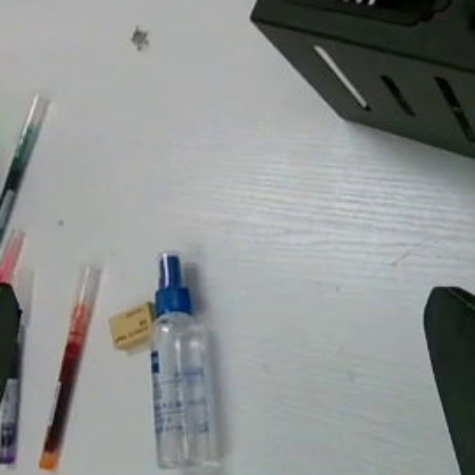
The object referred to as the blue-capped bottle is roughly 127 millimeters long.
The thin green pen at (x=37, y=109) and the blue-capped bottle at (x=182, y=391) sit about 273 millimeters from each other.
The blue-capped bottle has a width of 36 millimeters.
The z-distance from the camera to the red pen at (x=88, y=284) is 493 millimeters.
